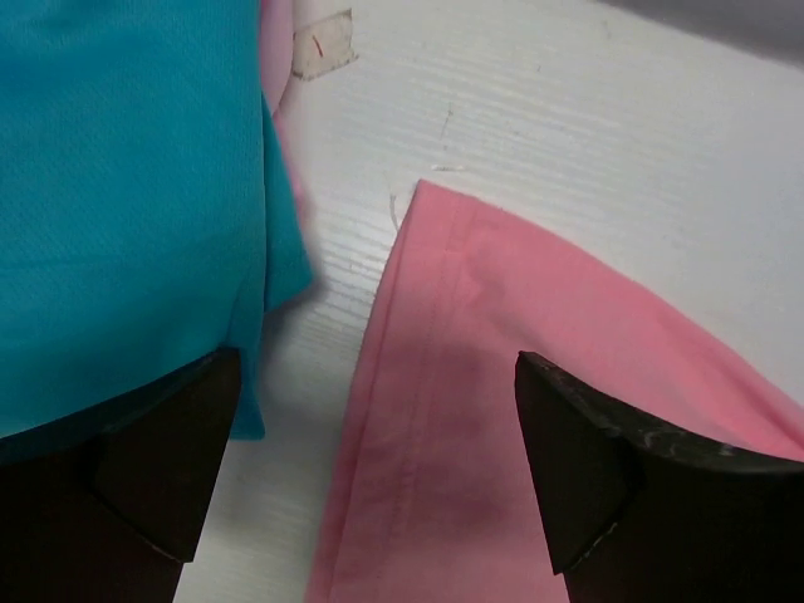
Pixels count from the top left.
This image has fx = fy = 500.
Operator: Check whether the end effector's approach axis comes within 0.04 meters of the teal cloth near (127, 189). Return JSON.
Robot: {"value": false}
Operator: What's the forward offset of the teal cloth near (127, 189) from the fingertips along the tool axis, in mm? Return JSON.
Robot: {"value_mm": 24}
